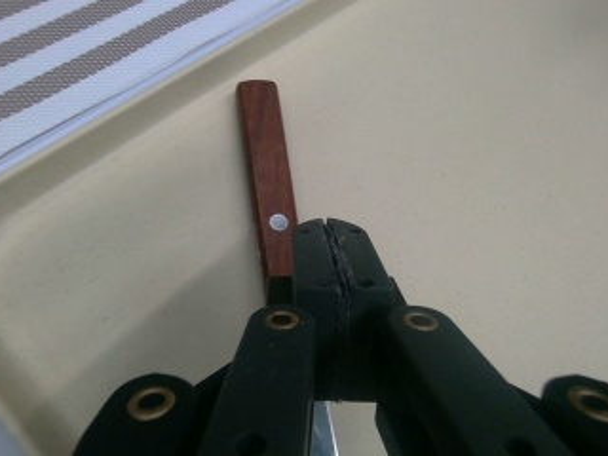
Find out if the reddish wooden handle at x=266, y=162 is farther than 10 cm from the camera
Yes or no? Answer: Yes
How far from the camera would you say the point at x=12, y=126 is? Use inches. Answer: 6 in
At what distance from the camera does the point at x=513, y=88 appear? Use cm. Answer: 20 cm
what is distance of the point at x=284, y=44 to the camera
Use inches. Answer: 7 in
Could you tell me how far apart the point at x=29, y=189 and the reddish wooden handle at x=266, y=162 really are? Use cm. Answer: 8 cm
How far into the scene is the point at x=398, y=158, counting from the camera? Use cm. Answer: 17 cm
